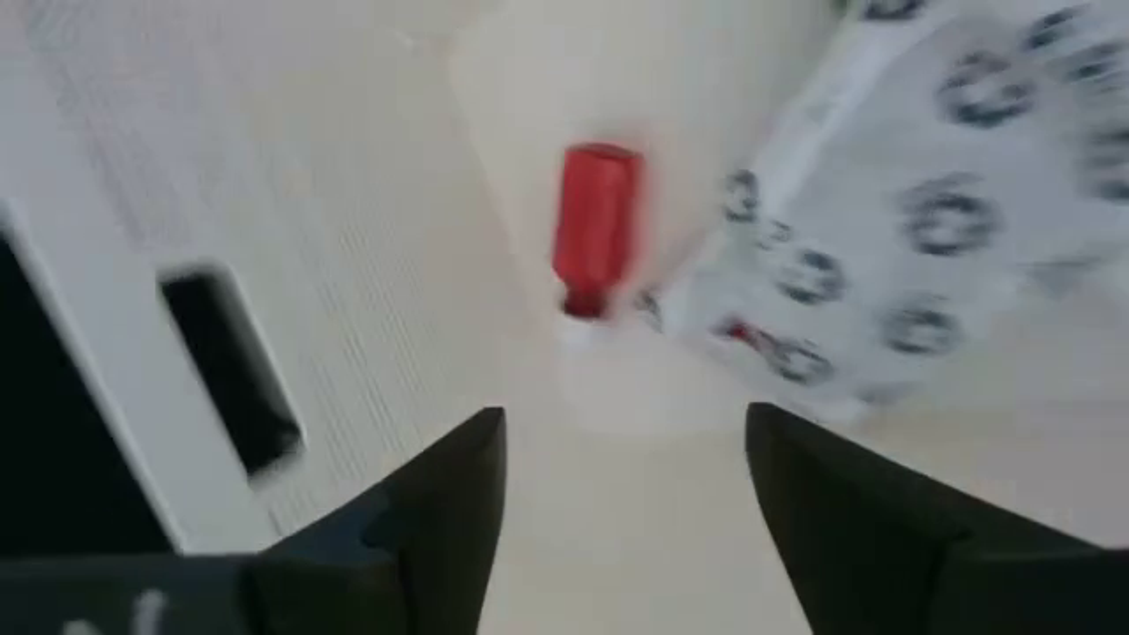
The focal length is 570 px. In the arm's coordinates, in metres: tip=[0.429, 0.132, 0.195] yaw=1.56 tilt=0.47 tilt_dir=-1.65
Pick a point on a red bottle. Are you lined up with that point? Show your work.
Red bottle: pixel (602, 175)
Where the gripper would land: (779, 247)
Offset right in the image ≈ -0.086 m
Offset up in the image ≈ 0.033 m
Image right, in the arm's axes = (cos(yaw), sin(yaw)) = (cos(1.56), sin(1.56)) = (0.011, 1.000)
Image up, in the arm's axes = (-sin(yaw), cos(yaw)) = (-1.000, 0.011)
Move = offset right * image right + offset up * image up = -0.086 * (0.011, 1.000) + 0.033 * (-1.000, 0.011) = (-0.034, -0.086) m
Goal = tip + move = (0.429, 0.132) + (-0.034, -0.086) = (0.395, 0.046) m
Distance to move = sqrt((-0.034)^2 + (-0.086)^2) = 0.092 m
Lined up (within 0.02 m)? 0.092 >= 0.02, so no
